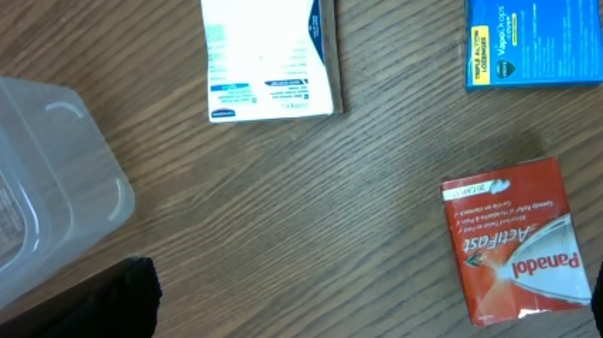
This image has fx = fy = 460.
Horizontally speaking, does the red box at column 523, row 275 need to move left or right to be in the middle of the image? left
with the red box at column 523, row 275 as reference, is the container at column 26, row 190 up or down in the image up
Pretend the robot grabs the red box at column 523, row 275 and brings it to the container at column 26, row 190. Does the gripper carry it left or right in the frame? left
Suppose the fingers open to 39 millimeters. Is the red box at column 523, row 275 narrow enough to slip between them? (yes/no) No.
